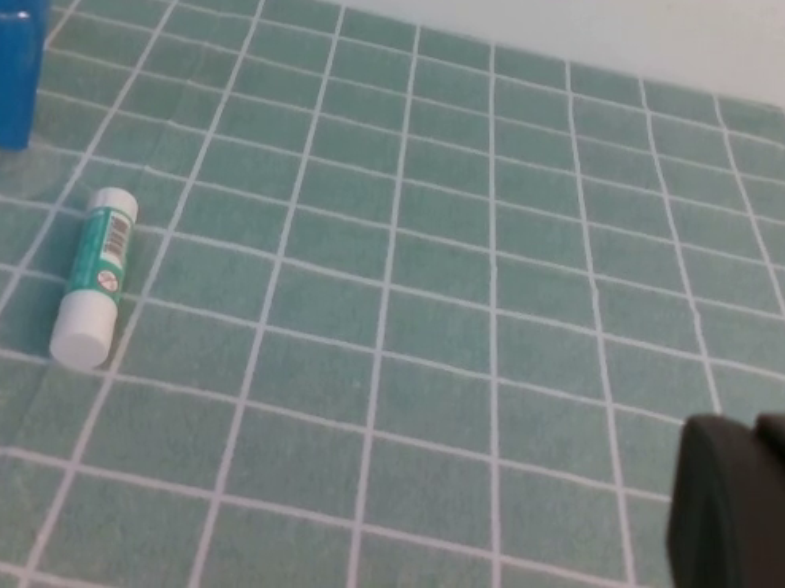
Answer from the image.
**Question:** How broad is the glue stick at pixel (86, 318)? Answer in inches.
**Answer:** 0.7 inches.

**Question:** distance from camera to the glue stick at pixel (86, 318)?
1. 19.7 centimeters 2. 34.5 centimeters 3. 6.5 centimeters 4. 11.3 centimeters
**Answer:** 2

